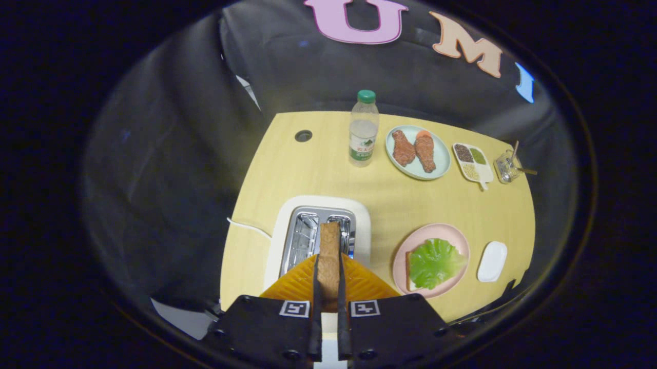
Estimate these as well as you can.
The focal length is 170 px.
As the crow flies, the wooden table near (318, 163) to the leafy greens near (435, 262) is 42 cm.
Measured point to point, the surface at (241, 198) and the seasoning dish near (472, 162) are 74 cm apart.
The distance of the pink plate near (410, 241) from the bread slice near (410, 283) is about 11 cm.
Between the green plate near (441, 167) and the white toaster near (319, 204), the distance is 41 cm.
The seasoning dish near (472, 162) is at a depth of 42 cm.
Comparing the wooden table near (318, 163) with the leafy greens near (435, 262), the nearer to the camera is the leafy greens.
Of the pink plate near (410, 241) and the surface at (285, 260), nearest the camera position is the surface at (285, 260).
The straight-line distance between the surface at (291, 177) and the surface at (424, 138) is 43 cm.
